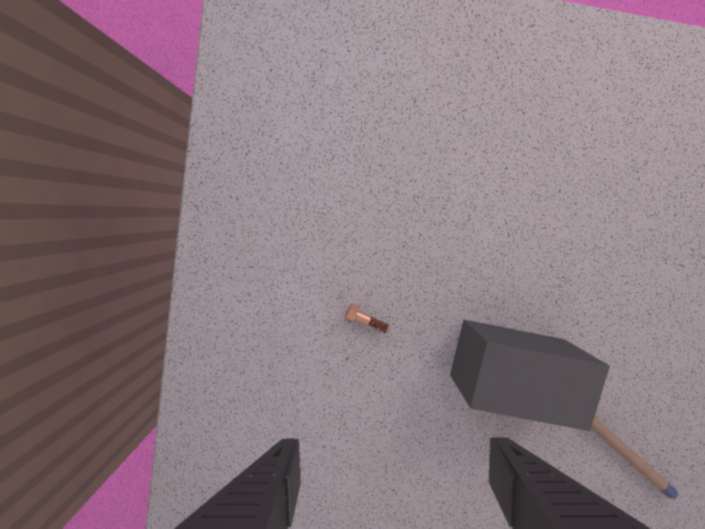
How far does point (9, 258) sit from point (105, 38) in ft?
1.045

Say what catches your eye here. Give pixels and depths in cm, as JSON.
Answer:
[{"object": "block", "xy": [528, 376], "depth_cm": 25.1}, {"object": "pen", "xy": [633, 459], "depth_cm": 30.6}, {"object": "bolt", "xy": [365, 319], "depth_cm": 29.0}]

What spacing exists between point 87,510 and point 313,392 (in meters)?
1.141

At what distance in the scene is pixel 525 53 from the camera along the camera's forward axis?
0.275m

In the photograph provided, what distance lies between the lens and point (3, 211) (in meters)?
0.412

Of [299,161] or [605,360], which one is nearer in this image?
[299,161]

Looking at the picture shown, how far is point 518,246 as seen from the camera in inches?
11.54

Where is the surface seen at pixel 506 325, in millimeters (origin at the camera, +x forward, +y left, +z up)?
(301, -121, -48)

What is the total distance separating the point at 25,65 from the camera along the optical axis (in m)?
0.410

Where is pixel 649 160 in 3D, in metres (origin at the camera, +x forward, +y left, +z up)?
(0.285, -0.221, 0.077)

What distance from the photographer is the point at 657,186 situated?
288 millimetres

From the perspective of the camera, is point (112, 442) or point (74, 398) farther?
point (112, 442)

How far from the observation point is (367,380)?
1.006 feet

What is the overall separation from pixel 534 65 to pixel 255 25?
0.663ft

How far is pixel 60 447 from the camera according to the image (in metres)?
0.569

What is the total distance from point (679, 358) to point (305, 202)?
0.320 m

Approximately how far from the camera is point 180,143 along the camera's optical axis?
2.577ft

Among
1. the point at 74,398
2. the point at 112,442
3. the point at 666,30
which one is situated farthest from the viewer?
the point at 112,442
